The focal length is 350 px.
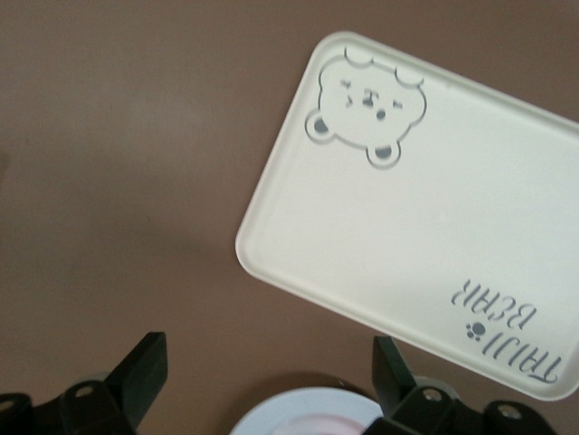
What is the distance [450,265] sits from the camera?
361 millimetres

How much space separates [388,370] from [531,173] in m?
0.323

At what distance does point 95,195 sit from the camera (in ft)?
1.284

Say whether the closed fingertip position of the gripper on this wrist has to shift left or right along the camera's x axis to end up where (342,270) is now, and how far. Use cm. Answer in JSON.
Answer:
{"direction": "right", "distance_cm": 6.3}

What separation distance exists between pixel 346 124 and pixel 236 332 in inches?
9.96

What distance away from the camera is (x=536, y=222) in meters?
0.353

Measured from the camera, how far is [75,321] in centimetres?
40.0

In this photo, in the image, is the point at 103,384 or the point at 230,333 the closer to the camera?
the point at 103,384

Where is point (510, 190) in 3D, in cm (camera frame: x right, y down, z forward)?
(22.2, -3.1, 35.3)

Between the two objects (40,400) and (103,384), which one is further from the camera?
(40,400)

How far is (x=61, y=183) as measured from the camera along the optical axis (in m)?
0.394

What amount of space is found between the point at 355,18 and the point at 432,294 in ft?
0.978

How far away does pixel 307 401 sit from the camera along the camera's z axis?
0.362 m

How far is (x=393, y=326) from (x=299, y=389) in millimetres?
124

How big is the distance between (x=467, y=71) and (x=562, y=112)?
0.103m

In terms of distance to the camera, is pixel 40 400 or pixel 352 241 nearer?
pixel 352 241

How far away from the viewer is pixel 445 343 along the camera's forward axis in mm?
366

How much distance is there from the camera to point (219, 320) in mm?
387

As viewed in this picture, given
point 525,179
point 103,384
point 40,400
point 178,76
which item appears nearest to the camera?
point 103,384

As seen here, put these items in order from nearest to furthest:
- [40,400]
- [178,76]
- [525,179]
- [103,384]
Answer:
[103,384] < [525,179] < [178,76] < [40,400]

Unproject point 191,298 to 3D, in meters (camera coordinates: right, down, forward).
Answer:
(-0.112, 0.086, 0.388)

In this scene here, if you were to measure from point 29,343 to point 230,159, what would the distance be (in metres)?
0.319

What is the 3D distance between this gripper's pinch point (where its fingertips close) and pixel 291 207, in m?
0.222

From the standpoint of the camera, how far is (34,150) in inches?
15.52

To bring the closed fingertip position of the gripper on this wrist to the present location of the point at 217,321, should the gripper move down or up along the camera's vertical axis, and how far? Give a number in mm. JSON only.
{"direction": "down", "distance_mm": 48}

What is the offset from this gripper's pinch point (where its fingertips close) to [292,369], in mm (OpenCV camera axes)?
(11, 100, 220)

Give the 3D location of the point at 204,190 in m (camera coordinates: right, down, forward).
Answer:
(-0.096, -0.033, 0.382)
